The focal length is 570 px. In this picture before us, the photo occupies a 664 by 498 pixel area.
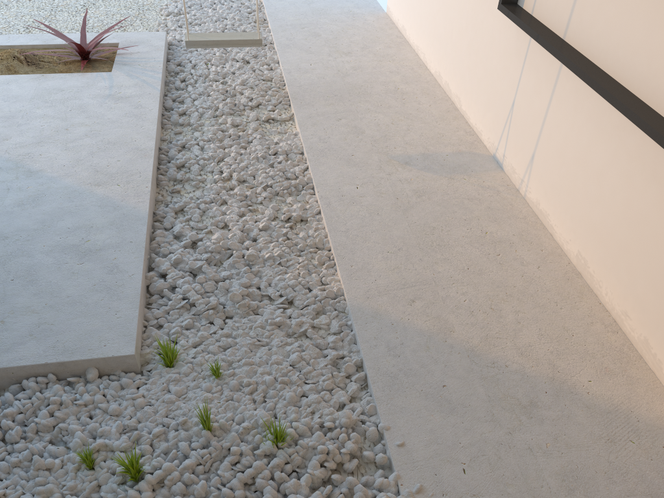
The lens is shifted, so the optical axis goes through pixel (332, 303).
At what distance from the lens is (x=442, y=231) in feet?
9.11

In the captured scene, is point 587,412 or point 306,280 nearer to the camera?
point 587,412

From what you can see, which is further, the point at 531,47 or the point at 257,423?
the point at 531,47

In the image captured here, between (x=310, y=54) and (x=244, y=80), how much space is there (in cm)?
68

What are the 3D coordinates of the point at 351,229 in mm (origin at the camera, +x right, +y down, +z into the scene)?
(95, -357, 2762)

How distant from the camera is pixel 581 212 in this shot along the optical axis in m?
2.53

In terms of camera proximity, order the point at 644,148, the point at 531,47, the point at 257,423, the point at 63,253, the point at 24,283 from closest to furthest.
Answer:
the point at 257,423, the point at 644,148, the point at 24,283, the point at 63,253, the point at 531,47

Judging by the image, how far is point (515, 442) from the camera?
1922 millimetres

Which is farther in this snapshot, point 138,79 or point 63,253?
point 138,79

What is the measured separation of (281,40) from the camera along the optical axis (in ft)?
15.0

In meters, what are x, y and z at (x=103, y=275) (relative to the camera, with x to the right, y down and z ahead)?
(-0.94, -0.11, 2.36)

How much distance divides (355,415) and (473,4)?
2.70m

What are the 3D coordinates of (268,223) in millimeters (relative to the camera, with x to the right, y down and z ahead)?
(-313, -391, 2810)

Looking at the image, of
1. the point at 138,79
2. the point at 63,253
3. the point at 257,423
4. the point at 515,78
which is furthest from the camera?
the point at 138,79

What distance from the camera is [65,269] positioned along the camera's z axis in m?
2.38

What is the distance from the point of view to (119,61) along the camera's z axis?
157 inches

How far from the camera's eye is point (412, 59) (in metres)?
4.37

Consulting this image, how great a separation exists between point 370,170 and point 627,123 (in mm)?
1341

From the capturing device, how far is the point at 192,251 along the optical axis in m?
2.62

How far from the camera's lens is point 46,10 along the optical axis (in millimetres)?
5026

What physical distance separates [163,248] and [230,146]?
1.07 metres

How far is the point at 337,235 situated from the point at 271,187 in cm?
59

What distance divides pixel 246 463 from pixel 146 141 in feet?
6.94
